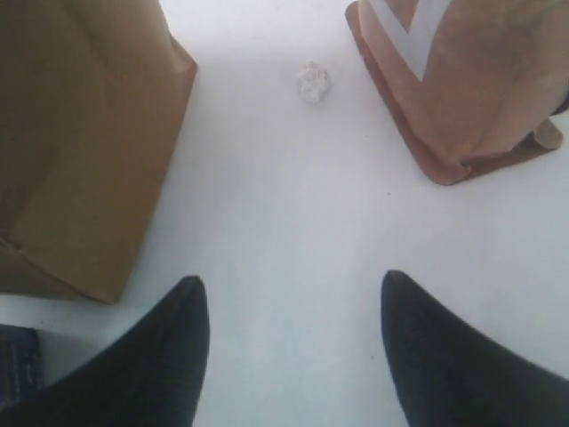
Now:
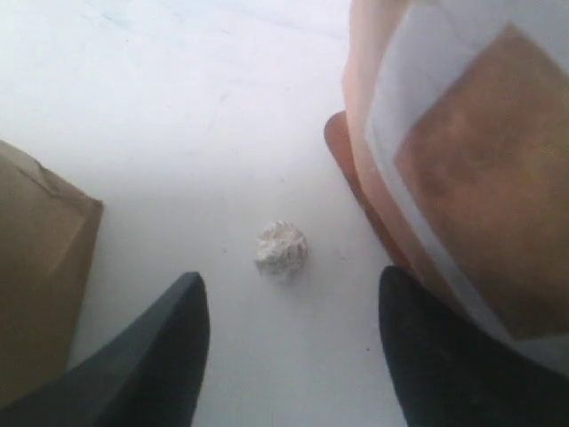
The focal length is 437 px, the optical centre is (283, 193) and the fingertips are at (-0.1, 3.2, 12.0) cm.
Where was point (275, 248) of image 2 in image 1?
[309, 70]
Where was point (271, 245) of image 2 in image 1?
[307, 69]
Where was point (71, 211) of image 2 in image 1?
[181, 59]
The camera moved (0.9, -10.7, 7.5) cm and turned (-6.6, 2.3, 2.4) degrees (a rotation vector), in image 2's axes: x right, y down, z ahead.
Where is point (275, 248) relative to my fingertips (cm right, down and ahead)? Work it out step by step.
In image 1: (309, 70)
Lens distortion: small
With the camera's turn undone = (309, 70) rotated by (6.6, -2.3, -2.4) degrees = (286, 13)
Shift in y = 13 - 248 = -235 px
Pixels from centre = 13 - 193 = -180 px
Depth = (focal length * move down - pixels from centre * move ahead) / shift = (437 * (-10.7) - (-180) * 7.5) / (-235) = (-4675.9 - (-1350)) / (-235) = -3325.9 / (-235) = 14.2 cm
Right of the camera = (x - centre x) * depth / focal length = (275 - 283) * 14.2 / 437 = -0.3 cm
Down from the camera = (y - centre y) * depth / focal length = (248 - 193) * 14.2 / 437 = 1.8 cm
From the fingertips = (right, down, depth) - fingertips = (-0.3, 1.8, 14.2) - (-0.1, 3.2, 12.0) = (-0.2, -1.4, 2.2) cm
Would the fingertips close on that exact spot? no
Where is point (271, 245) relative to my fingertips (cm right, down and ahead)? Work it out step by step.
In image 1: (307, 69)
Lens distortion: small
With the camera's turn undone = (307, 69) rotated by (6.6, -2.3, -2.4) degrees = (284, 12)
Shift in y = 12 - 245 = -233 px
Pixels from centre = 12 - 193 = -181 px
Depth = (focal length * move down - pixels from centre * move ahead) / shift = (437 * (-10.7) - (-181) * 7.5) / (-233) = (-4675.9 - (-1357.5)) / (-233) = -3318.4 / (-233) = 14.2 cm
Right of the camera = (x - centre x) * depth / focal length = (271 - 283) * 14.2 / 437 = -0.4 cm
Down from the camera = (y - centre y) * depth / focal length = (245 - 193) * 14.2 / 437 = 1.7 cm
From the fingertips = (right, down, depth) - fingertips = (-0.4, 1.7, 14.2) - (-0.1, 3.2, 12.0) = (-0.3, -1.5, 2.2) cm
Would the fingertips close on that exact spot? no
